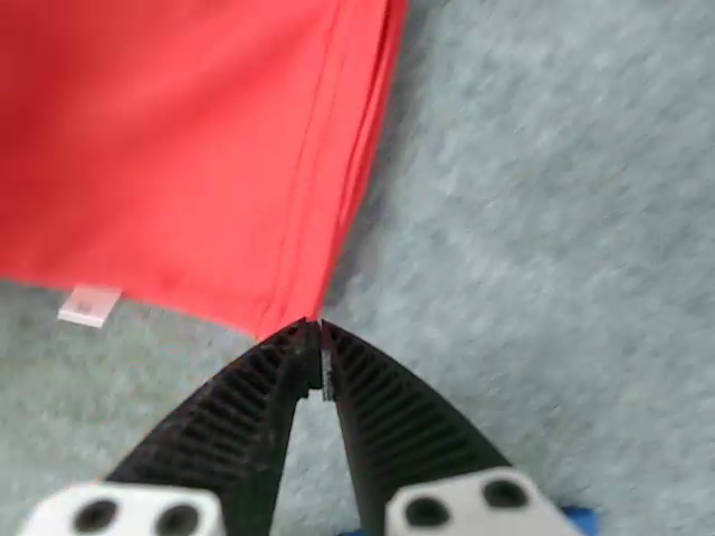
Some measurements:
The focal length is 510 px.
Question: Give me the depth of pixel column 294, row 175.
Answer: From where the picture was taken, pixel column 294, row 175 is about 7.5 inches away.

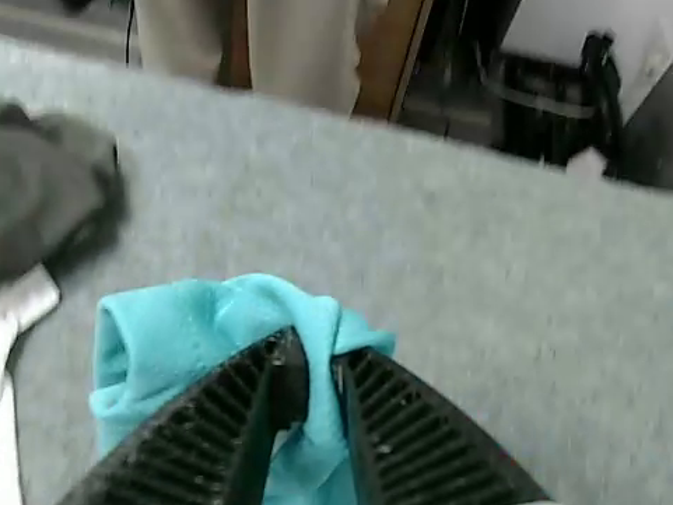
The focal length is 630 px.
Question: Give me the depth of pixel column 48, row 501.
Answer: From where the picture was taken, pixel column 48, row 501 is about 13.1 inches away.

